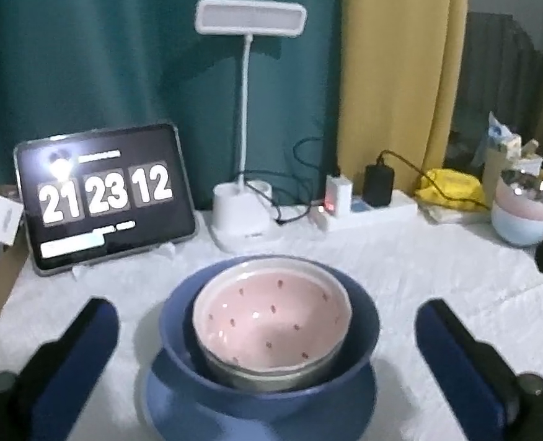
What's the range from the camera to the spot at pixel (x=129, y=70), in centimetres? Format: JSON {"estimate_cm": 51.3}
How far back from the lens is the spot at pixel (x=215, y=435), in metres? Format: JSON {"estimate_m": 0.273}
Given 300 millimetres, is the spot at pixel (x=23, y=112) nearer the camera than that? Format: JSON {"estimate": false}
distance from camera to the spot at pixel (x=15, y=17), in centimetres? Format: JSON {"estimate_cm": 39.3}
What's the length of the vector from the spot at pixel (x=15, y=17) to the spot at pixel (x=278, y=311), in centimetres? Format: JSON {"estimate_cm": 52.4}
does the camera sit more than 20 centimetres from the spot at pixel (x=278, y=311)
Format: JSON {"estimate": true}
